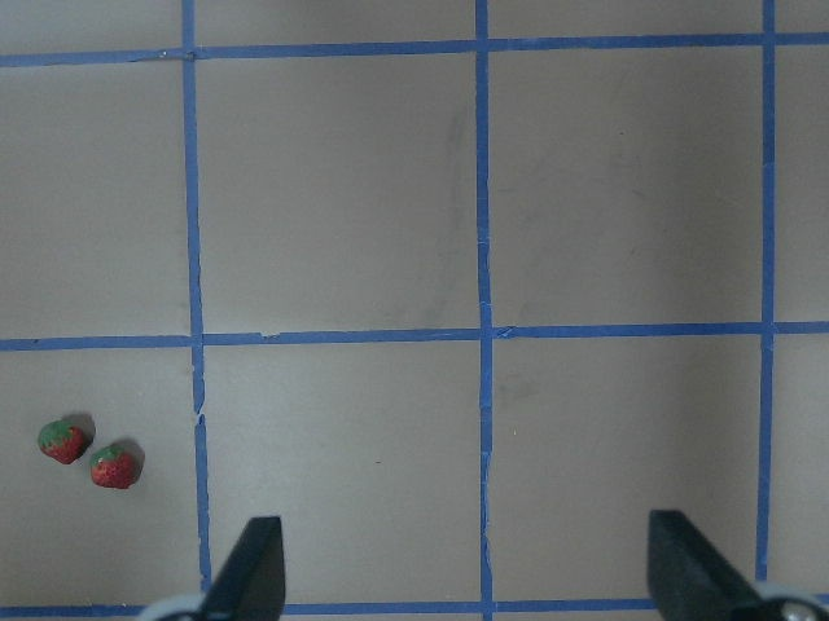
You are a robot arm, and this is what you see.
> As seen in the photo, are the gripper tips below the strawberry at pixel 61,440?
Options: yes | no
yes
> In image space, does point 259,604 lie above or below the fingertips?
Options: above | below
below
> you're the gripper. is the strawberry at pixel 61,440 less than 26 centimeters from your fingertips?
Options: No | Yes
No
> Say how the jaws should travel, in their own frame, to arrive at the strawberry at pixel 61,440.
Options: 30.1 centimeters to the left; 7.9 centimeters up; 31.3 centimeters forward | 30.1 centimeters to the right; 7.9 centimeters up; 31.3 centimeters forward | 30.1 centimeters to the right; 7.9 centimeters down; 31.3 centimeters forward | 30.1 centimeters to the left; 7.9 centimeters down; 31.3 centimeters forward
30.1 centimeters to the left; 7.9 centimeters down; 31.3 centimeters forward
